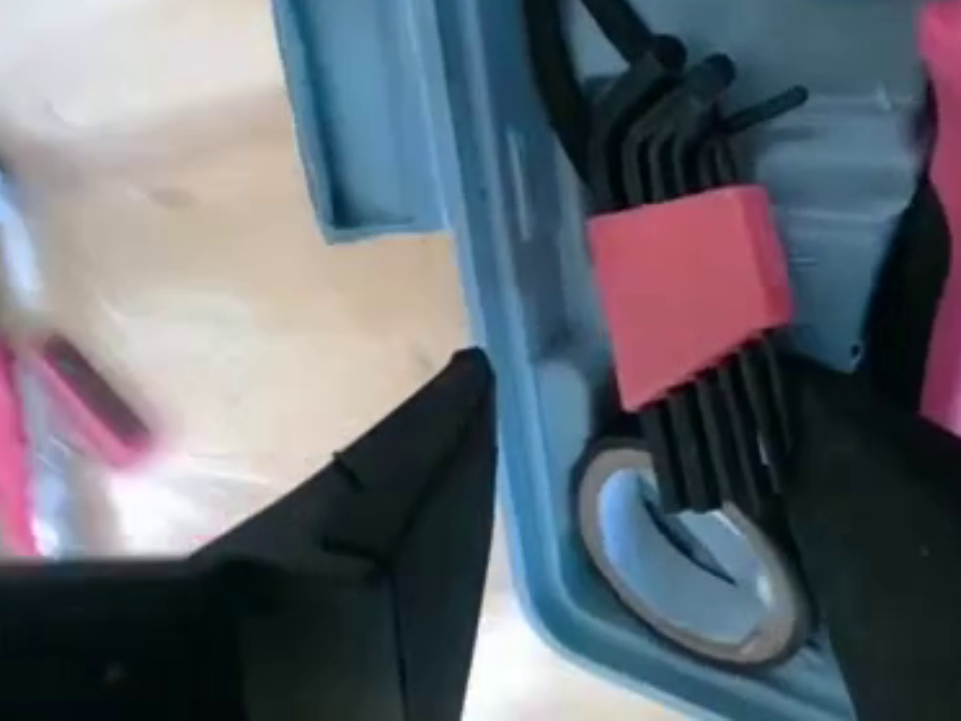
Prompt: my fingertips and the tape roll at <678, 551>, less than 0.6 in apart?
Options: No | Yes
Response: No

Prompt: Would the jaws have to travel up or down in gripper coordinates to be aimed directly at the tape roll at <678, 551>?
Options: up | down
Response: down

